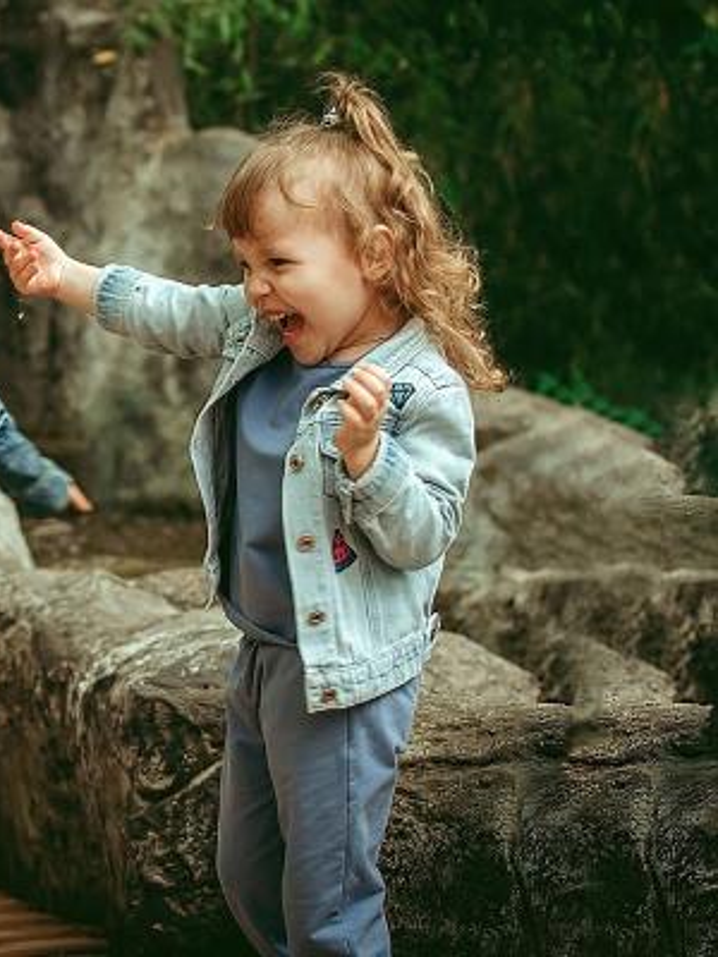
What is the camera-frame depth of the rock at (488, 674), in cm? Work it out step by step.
Opposite edges: (422, 681), (541, 693)
Actual size across the view: about 21.8 cm
Apparent size = sqrt((541 - 422)^2 + (693 - 681)^2) = 120 px
Focal length: about 3900 px
Depth = focal length * actual size / apparent size = 3900 * 21.8 / 120 = 708.5 cm
